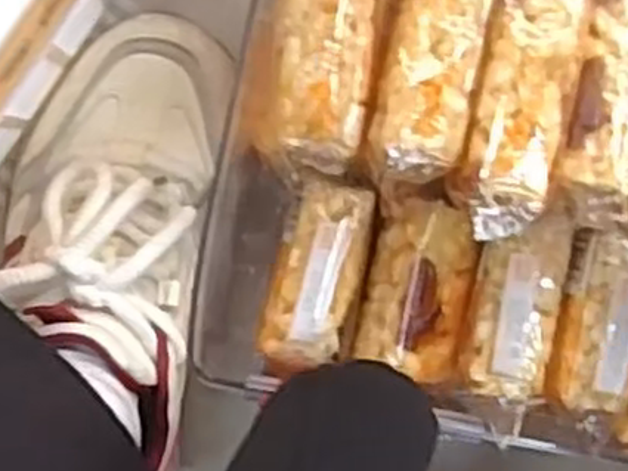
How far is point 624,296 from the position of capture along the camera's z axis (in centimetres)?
41.2

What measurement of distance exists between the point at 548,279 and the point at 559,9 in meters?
0.12

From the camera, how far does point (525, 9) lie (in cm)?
35.8

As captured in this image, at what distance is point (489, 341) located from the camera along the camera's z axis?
0.42m

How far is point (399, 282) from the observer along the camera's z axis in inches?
16.40

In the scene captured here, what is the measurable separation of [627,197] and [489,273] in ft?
0.25

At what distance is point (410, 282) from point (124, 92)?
0.15m

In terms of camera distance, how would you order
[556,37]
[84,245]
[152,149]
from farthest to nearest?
[152,149] > [84,245] > [556,37]

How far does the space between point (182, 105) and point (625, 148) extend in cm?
19.4

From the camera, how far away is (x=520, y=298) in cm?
41.2

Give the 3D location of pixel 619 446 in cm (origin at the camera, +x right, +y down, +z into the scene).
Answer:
(13.0, 9.0, 43.2)

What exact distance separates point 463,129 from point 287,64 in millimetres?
65

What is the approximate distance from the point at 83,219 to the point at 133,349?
0.05 m

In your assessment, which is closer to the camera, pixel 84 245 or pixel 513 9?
pixel 513 9

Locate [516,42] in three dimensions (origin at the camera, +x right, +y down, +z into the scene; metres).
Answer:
(0.070, -0.067, 0.359)

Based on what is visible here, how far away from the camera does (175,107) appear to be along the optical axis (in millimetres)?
459

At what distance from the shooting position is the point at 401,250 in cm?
42.0

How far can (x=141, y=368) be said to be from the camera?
1.322 ft

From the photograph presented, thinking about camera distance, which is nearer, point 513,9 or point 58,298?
point 513,9

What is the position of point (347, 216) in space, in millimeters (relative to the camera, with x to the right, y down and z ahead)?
(14, -8, 415)

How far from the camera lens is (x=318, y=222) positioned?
0.41 meters

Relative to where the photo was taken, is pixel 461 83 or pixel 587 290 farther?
pixel 587 290

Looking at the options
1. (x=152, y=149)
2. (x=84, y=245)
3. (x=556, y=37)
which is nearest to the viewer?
(x=556, y=37)
